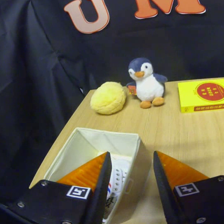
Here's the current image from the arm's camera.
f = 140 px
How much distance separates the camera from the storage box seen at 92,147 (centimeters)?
40.2

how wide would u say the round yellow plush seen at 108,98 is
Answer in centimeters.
15.6

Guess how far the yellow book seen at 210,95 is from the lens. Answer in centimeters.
48.2

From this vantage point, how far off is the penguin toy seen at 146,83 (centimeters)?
56.9

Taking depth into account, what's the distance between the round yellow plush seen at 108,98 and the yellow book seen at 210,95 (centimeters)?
42.8

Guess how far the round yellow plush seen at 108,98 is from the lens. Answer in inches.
23.0

